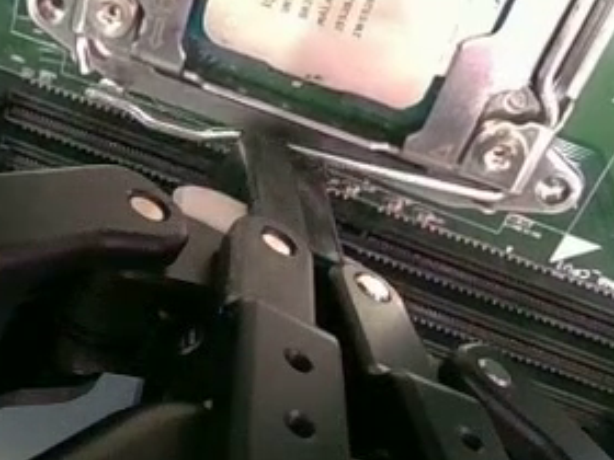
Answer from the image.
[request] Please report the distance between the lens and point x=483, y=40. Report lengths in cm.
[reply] 14
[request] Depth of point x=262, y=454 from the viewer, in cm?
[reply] 8
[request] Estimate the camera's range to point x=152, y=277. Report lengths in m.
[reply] 0.11
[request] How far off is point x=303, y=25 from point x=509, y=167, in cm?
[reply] 4
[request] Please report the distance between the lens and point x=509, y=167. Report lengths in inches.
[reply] 6
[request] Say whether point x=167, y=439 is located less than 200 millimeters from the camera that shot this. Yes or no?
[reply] yes
